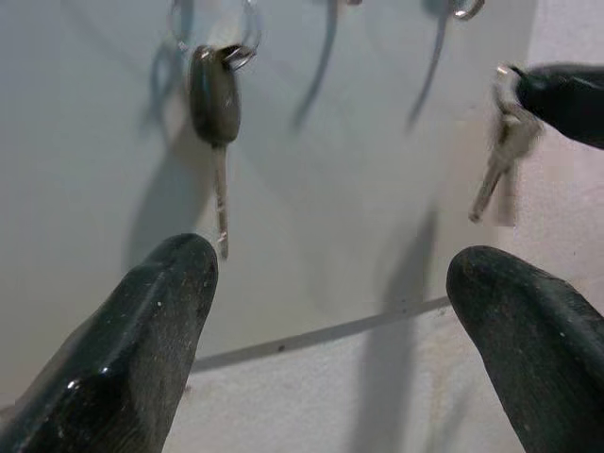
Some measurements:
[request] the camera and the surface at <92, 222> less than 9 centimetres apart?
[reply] no
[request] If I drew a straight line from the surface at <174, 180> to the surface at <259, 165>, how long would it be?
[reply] The distance is about 36 millimetres.
